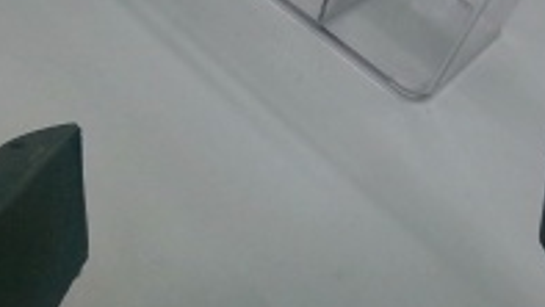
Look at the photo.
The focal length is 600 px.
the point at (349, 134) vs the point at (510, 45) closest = The point at (349, 134).
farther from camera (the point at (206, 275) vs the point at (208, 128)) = The point at (208, 128).
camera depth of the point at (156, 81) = 17.6 centimeters.
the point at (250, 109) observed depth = 17.7 centimeters.
